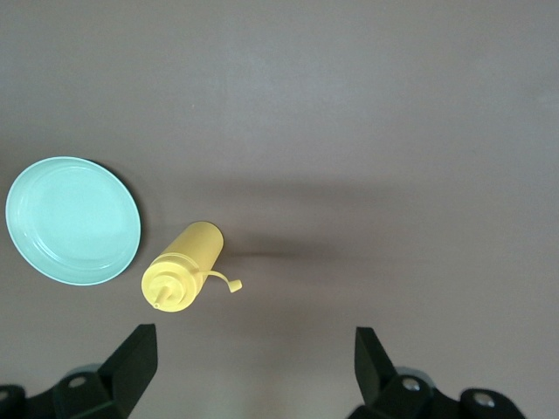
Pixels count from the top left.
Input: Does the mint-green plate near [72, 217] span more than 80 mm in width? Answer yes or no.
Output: yes
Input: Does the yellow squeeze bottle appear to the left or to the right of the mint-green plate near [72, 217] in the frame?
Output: right
